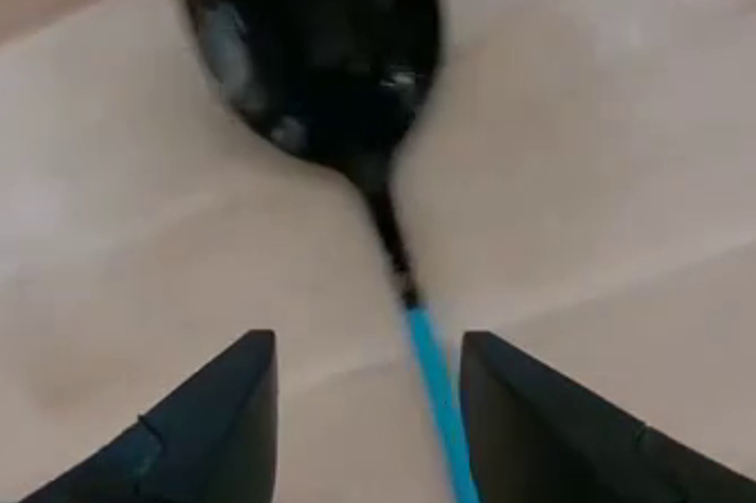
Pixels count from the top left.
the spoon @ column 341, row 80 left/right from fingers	Left: 0.006 m
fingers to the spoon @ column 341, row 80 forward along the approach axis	0.014 m
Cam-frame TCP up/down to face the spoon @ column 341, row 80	Up
